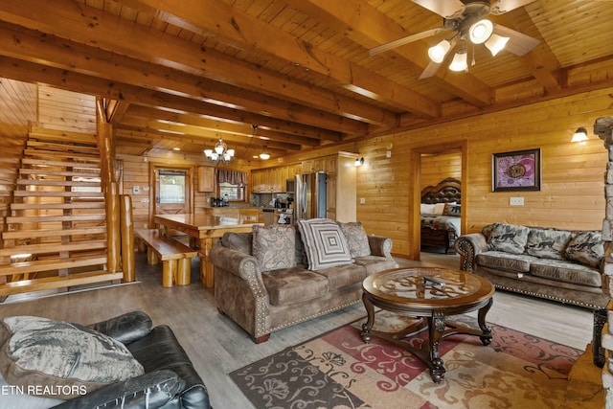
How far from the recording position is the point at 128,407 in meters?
0.85

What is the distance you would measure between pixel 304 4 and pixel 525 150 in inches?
152

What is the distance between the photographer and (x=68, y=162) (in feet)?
16.7

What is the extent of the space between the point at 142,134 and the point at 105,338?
6218 millimetres

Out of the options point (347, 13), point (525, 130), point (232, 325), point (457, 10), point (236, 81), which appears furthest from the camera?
point (525, 130)

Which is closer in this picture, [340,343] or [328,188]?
[340,343]

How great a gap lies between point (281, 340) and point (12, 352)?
1.88 meters

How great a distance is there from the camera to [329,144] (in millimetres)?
7371

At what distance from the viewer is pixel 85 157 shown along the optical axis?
5.30 metres

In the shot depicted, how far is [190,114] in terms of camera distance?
16.3 feet

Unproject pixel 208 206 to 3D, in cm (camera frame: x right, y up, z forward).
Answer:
(-310, -6, 891)

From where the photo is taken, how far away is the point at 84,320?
2.84 m

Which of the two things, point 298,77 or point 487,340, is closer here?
point 487,340

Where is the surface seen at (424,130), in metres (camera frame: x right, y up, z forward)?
(2.23, 1.39, 5.32)

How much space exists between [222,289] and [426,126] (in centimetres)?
457

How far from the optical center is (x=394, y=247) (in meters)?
5.77

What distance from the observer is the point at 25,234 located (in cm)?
382

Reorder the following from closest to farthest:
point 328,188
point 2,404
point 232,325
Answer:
1. point 2,404
2. point 232,325
3. point 328,188

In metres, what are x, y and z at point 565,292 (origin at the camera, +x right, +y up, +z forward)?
(2.88, -0.98, 3.14)

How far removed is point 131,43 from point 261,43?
1.21 metres

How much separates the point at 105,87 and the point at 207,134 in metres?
2.67

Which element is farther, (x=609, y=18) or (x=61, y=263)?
(x=61, y=263)

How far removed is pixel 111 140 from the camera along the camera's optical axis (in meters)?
4.94
